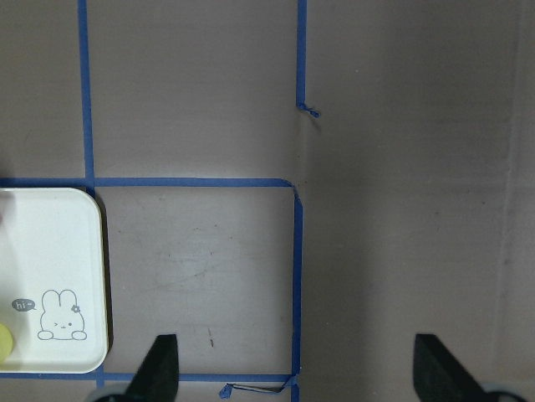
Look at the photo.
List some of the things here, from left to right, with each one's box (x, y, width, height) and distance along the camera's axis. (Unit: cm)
- yellow round object: [0, 323, 13, 40]; 45.6 cm
- white rectangular tray: [0, 188, 108, 185]; 46.4 cm

